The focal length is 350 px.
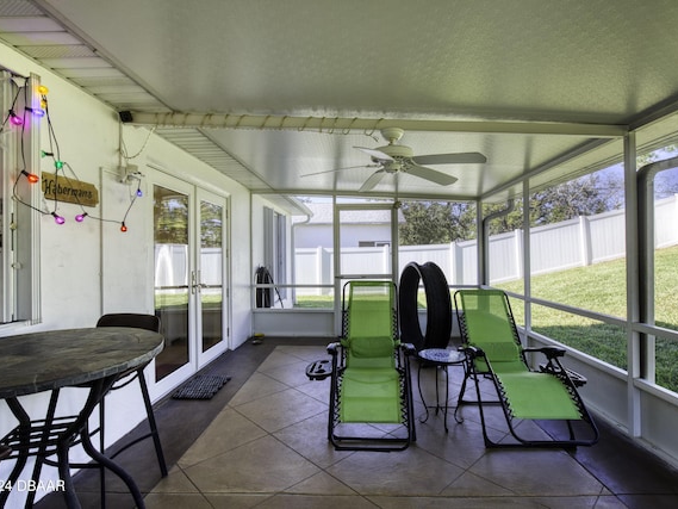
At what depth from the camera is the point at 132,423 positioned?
9.90 feet

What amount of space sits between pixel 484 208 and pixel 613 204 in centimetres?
199

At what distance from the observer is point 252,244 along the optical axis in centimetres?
628

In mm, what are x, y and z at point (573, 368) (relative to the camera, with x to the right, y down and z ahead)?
(2511, 1222, 3616)

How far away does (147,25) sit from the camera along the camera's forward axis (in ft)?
5.69

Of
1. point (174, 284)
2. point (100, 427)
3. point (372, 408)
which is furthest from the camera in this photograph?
point (174, 284)

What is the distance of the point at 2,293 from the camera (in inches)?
81.8

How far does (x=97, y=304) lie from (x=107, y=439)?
104 cm

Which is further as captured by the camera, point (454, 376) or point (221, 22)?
point (454, 376)

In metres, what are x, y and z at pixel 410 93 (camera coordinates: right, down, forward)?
(0.50, -1.13, 2.41)

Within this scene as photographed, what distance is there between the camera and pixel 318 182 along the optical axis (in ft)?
18.7

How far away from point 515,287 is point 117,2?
6631mm

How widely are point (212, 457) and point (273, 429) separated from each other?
1.76ft

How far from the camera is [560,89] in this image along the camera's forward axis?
2.31 metres

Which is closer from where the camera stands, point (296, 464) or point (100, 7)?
point (100, 7)

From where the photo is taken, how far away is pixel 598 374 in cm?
323

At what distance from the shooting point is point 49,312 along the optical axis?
227 centimetres

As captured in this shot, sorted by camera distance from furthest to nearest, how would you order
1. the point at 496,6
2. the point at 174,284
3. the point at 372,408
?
1. the point at 174,284
2. the point at 372,408
3. the point at 496,6

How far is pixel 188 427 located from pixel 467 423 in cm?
245

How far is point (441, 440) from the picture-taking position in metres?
2.78

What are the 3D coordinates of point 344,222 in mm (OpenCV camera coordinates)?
(121, -585, 6320)

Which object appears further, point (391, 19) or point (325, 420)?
point (325, 420)

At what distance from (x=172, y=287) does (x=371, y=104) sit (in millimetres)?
2876
